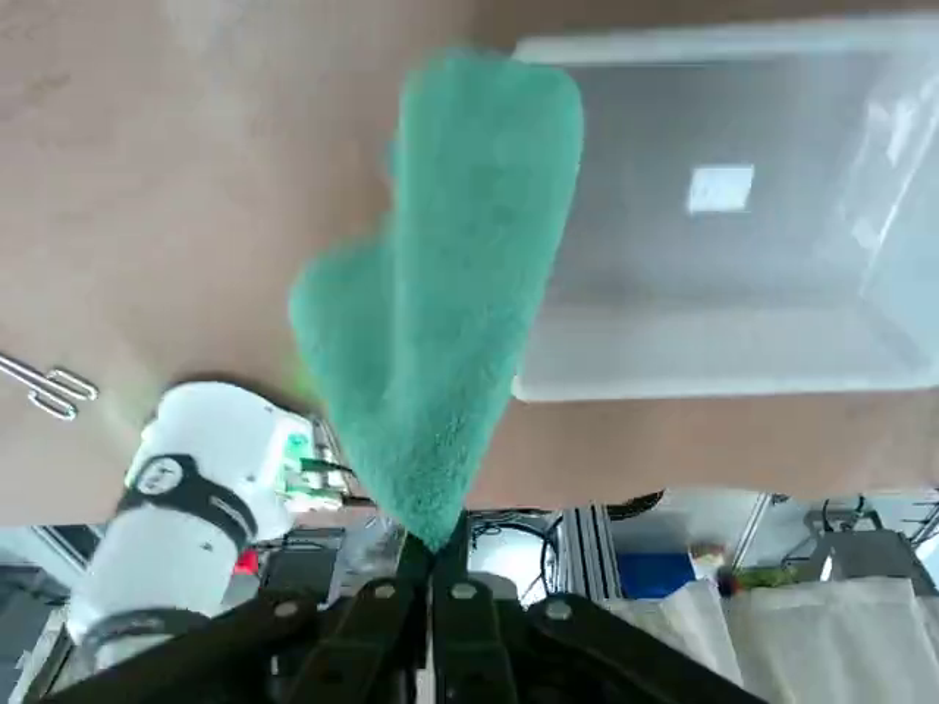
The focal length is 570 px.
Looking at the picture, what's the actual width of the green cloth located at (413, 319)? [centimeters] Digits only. 7.7
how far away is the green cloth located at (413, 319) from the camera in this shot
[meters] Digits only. 0.179
